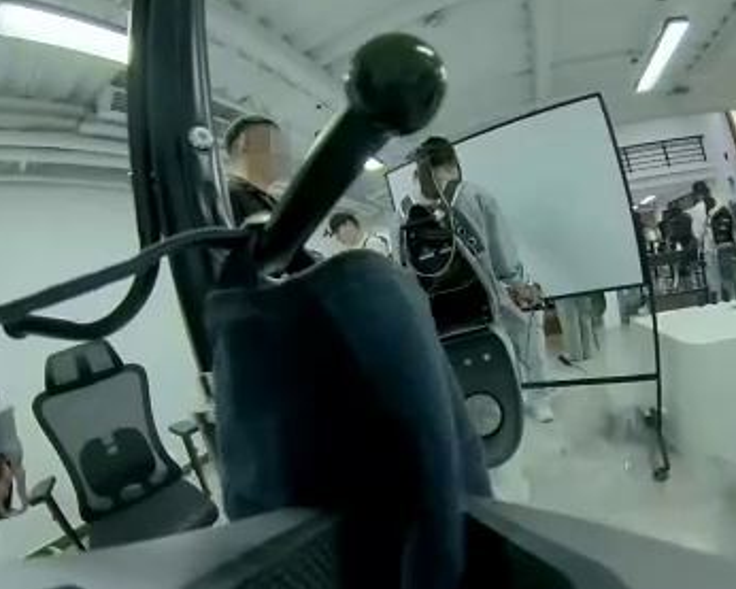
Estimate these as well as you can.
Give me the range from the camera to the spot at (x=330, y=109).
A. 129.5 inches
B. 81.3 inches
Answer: A
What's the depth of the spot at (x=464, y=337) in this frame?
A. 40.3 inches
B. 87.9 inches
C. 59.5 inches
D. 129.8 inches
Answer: A
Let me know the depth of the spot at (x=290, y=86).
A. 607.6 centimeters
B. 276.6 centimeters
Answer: B
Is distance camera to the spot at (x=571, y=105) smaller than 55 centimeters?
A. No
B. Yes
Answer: A
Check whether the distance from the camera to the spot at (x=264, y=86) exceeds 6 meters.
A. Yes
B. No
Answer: B
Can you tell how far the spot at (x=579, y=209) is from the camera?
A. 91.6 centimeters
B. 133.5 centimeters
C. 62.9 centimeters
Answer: B
